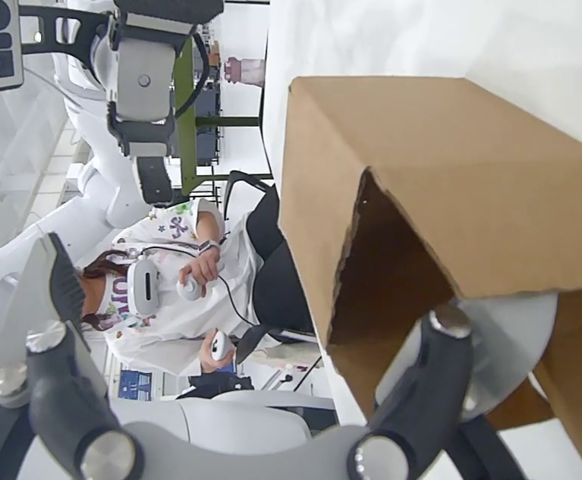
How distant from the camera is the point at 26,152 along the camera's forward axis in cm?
519.1

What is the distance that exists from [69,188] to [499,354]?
633.5cm

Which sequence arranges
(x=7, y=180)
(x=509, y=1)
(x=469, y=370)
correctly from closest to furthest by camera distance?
(x=469, y=370) < (x=509, y=1) < (x=7, y=180)

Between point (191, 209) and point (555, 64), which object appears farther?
point (191, 209)

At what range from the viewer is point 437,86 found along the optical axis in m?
0.15

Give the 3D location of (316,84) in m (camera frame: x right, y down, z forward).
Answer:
(0.010, -0.063, 0.142)

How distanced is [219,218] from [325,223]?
0.94 metres

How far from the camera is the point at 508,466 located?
0.08 m

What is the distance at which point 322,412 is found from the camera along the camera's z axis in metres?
0.65

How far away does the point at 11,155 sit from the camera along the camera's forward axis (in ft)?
16.06

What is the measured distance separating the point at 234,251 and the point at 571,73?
954 mm

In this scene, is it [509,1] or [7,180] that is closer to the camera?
[509,1]

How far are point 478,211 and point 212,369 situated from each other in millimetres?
962

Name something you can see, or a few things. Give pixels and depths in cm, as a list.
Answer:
- carton [470,161]: 10.4 cm

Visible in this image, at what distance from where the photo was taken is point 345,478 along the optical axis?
6.2 centimetres

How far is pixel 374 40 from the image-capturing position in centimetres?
23.6

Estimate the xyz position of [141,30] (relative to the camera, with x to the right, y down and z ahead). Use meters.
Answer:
(-0.092, -0.130, 0.206)

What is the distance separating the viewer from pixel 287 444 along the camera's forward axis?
544 millimetres
